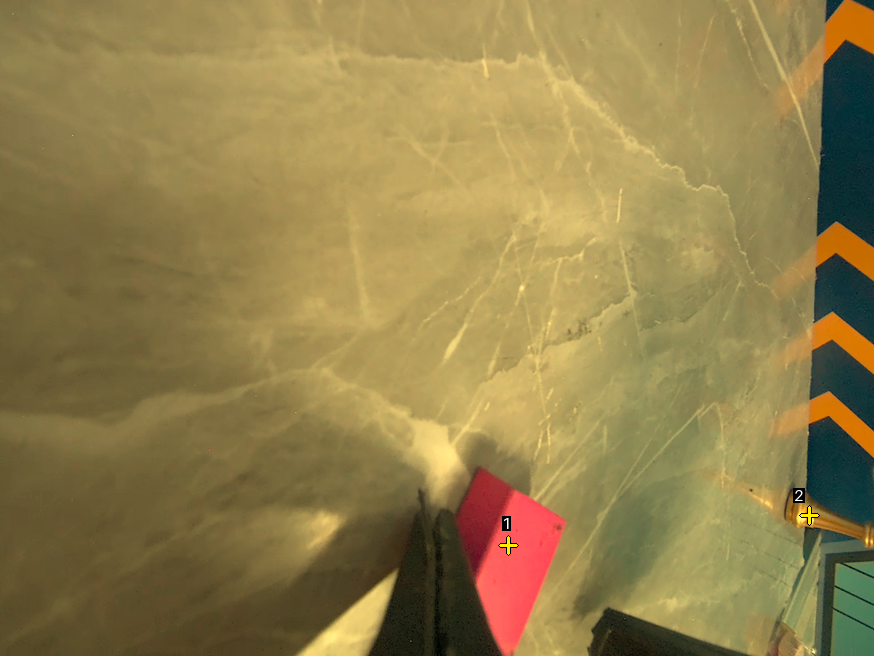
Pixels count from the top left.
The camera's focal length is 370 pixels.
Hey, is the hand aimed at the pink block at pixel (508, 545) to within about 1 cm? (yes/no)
No.
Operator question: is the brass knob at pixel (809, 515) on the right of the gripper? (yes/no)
Yes.
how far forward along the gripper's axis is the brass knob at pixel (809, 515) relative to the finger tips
15.0 cm.
